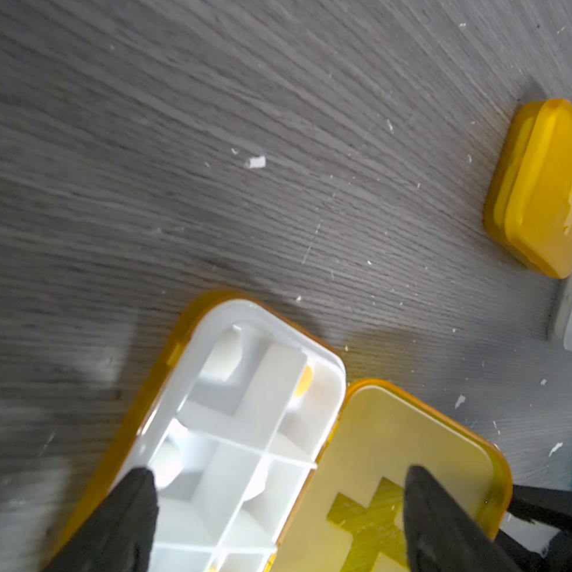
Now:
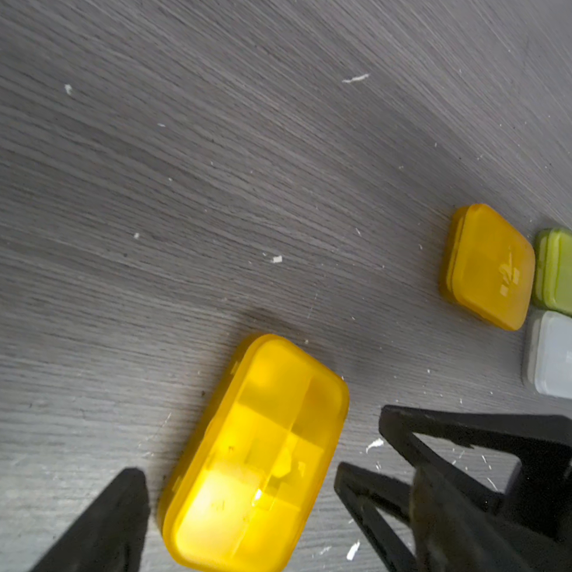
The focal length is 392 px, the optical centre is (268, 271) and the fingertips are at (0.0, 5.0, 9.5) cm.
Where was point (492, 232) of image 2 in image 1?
[567, 146]
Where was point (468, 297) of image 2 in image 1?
[523, 238]
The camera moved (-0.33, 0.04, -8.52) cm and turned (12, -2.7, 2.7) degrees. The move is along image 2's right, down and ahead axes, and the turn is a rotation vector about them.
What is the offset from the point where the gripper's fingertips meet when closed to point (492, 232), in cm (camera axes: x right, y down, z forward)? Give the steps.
In image 1: (567, 146)
Lens distortion: small
Corrected for the turn = (567, 146) rotated by (-12, 2.7, -2.7) degrees = (578, 215)
Disparity in x = 578 − 492 = 86 px
Pixels from centre = 578 − 268 = 310 px
Depth = (focal length × move right − pixels from centre × move ahead) / disparity = (392 × (-0.33) − 310 × (-8.52)) / 86 = (-129.36 − (-2641.2)) / 86 = 2511.84 / 86 = 29.2 cm
Right of the camera ≈ 16.7 cm
Down from the camera ≈ -2.7 cm
Offset = (right, down, depth) − fingertips = (16.7, -2.7, 29.2) − (0.0, 5.0, 9.5) = (16.7, -7.7, 19.7) cm
Between the fingers? no
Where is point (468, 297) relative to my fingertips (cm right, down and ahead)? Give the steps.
In image 1: (523, 238)
Lens distortion: small
Corrected for the turn = (523, 238) rotated by (-12, 2.7, -2.7) degrees = (551, 308)
Disparity in x = 551 − 468 = 83 px
Pixels from centre = 551 − 268 = 283 px
Depth = (focal length × move right − pixels from centre × move ahead) / disparity = (392 × (-0.33) − 283 × (-8.52)) / 83 = (-129.36 − (-2411.16)) / 83 = 2281.8 / 83 = 27.5 cm
Right of the camera = (x − centre x) × depth / focal length = (468 − 268) × 27.5 / 392 = 14.0 cm
Down from the camera = (y − centre y) × depth / focal length = (297 − 271) × 27.5 / 392 = 1.8 cm
Offset = (right, down, depth) − fingertips = (14.0, 1.8, 27.5) − (0.0, 5.0, 9.5) = (14.0, -3.2, 18.0) cm
Between the fingers? no
